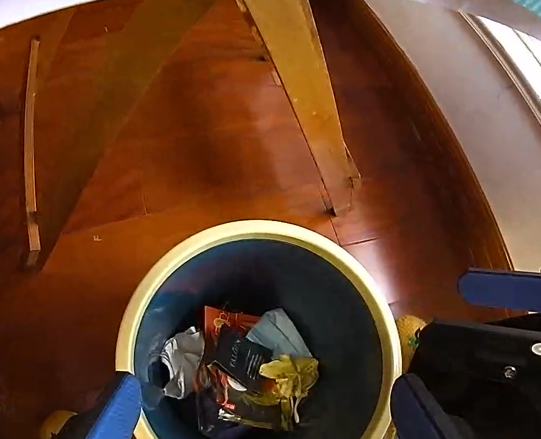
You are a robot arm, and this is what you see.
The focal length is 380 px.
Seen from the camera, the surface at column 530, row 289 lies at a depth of 140 millimetres.
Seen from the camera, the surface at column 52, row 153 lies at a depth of 577 millimetres.
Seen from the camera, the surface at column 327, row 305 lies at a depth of 390 millimetres.
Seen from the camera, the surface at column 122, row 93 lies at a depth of 256 millimetres.
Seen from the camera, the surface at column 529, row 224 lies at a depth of 579 millimetres.
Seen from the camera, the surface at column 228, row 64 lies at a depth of 740 millimetres.
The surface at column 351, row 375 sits 354 millimetres from the camera.
